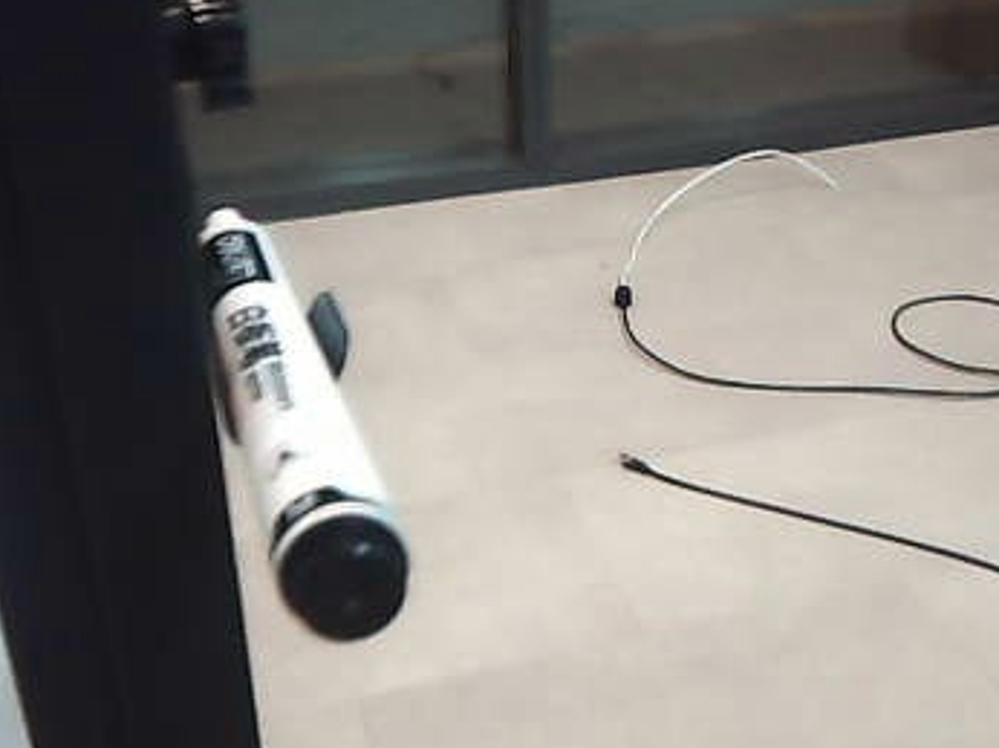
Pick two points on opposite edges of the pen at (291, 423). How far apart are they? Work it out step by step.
Real size ≈ 1.6 cm
Edge pixels: (232, 440), (346, 409)
Size in the image = √((346 - 232)² + (440 - 409)²) = 118 px
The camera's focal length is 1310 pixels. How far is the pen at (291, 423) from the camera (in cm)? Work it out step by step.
Distance from the camera = focal length × real size / size in the image = 1310 × 1.6 / 118 = 17.8 cm
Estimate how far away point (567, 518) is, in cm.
154.0
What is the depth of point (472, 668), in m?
1.324
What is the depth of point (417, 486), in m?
1.599
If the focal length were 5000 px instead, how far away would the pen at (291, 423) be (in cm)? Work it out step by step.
Distance from the camera = focal length × real size / size in the image = 5000 × 1.6 / 118 = 67.8 cm
